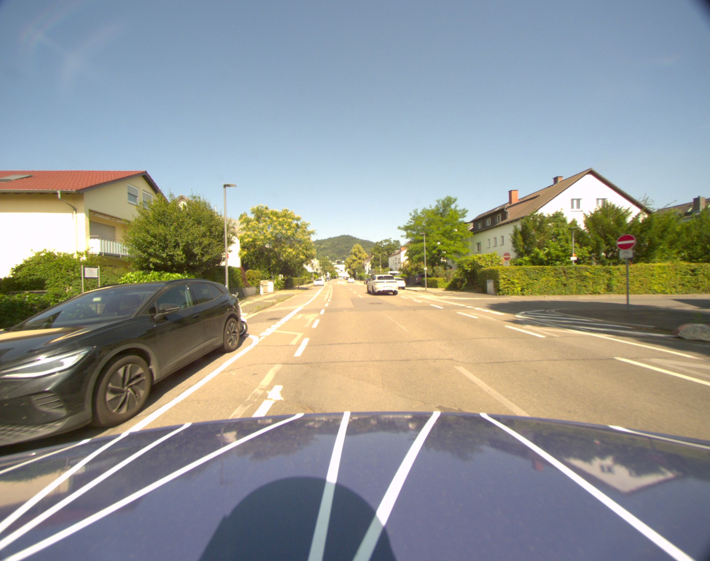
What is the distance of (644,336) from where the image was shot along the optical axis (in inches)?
288

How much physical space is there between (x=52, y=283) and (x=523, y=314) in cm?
2152

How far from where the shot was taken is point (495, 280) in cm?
1865

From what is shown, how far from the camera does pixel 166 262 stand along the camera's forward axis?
12.5 metres

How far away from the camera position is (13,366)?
2421mm

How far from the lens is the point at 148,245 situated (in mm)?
12073

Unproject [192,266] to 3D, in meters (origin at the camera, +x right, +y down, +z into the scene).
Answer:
(-8.17, -0.69, 13.02)

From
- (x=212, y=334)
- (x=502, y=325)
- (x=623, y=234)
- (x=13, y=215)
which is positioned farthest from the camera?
(x=623, y=234)

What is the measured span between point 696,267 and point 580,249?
675cm

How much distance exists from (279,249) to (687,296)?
3408 centimetres

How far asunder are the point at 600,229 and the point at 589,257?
249 centimetres

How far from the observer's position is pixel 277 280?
31.9m

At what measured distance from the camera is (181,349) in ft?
13.0

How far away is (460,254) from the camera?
3291cm

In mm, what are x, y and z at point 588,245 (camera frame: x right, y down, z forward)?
(16097, -2375, 18823)

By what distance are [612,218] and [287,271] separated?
31424 millimetres

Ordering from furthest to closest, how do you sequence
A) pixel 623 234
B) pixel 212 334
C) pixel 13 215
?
pixel 623 234
pixel 13 215
pixel 212 334

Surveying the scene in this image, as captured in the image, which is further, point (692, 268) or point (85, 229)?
point (692, 268)

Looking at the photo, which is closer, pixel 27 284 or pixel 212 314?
pixel 212 314

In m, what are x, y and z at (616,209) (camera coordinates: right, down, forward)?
(19.05, -5.19, 19.98)

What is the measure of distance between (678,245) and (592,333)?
2111 cm

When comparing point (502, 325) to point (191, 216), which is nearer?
point (502, 325)

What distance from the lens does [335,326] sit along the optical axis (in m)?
8.93
